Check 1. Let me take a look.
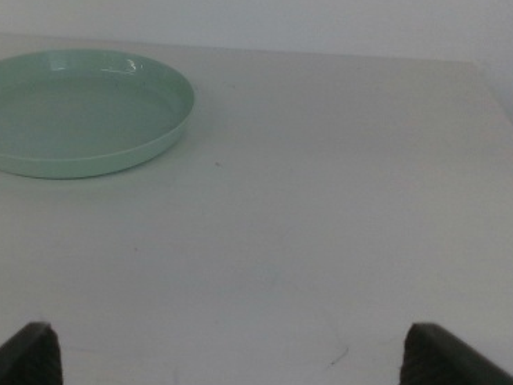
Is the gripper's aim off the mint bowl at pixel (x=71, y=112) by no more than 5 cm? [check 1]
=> no
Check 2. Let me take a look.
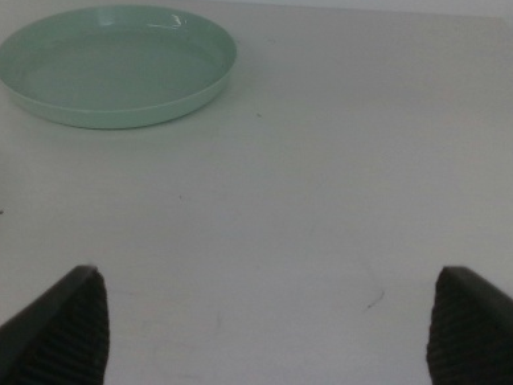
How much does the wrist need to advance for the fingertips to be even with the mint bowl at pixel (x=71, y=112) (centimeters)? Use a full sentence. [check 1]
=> Along where the gripper points, the separation between its tips and the mint bowl at pixel (x=71, y=112) is 37.9 cm.
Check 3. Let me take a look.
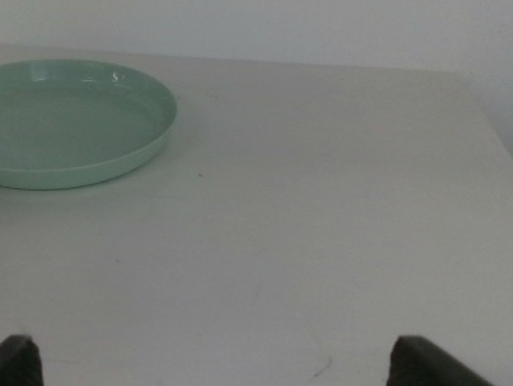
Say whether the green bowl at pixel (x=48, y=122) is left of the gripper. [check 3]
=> yes
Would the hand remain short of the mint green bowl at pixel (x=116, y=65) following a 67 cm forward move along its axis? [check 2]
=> no
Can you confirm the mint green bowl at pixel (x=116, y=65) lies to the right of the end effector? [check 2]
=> no
